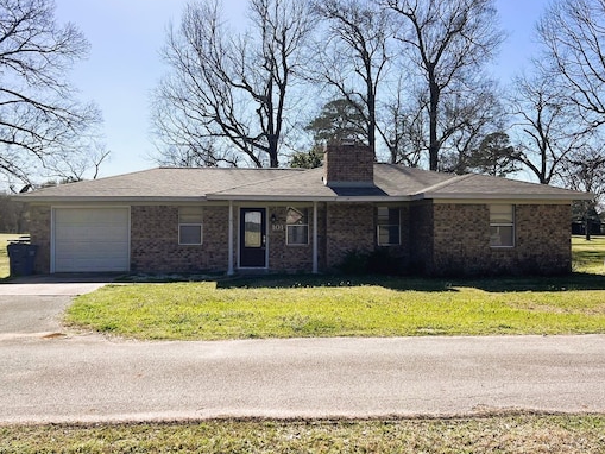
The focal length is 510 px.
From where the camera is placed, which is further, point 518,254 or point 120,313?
point 518,254

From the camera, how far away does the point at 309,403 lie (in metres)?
4.80

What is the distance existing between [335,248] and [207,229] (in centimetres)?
411

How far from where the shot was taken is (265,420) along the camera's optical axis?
4430 millimetres

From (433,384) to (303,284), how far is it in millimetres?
8106

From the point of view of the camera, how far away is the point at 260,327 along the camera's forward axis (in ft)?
25.9

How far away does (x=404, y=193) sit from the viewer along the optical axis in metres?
15.9

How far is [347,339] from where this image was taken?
7.28 m

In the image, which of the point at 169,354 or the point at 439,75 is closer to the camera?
the point at 169,354

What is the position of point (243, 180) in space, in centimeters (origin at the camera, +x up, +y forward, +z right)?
(177, 1929, -225)

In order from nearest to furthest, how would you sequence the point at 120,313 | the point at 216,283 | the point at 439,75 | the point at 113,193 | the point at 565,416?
the point at 565,416 → the point at 120,313 → the point at 216,283 → the point at 113,193 → the point at 439,75

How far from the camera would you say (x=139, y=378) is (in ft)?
17.9

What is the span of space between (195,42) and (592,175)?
2572cm

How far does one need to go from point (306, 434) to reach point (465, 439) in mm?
1255

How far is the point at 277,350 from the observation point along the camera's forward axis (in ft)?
21.7

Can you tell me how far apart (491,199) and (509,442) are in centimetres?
1148

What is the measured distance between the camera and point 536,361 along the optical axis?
20.4 feet

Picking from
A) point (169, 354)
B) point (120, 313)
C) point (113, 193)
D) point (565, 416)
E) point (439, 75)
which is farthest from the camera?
point (439, 75)

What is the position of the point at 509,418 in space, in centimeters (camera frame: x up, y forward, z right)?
(-166, 458, 178)

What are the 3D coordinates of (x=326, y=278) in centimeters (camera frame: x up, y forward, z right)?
(-146, 1474, 67)

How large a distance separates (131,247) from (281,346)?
1071 cm

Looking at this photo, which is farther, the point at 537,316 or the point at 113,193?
the point at 113,193

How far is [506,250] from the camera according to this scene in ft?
50.2
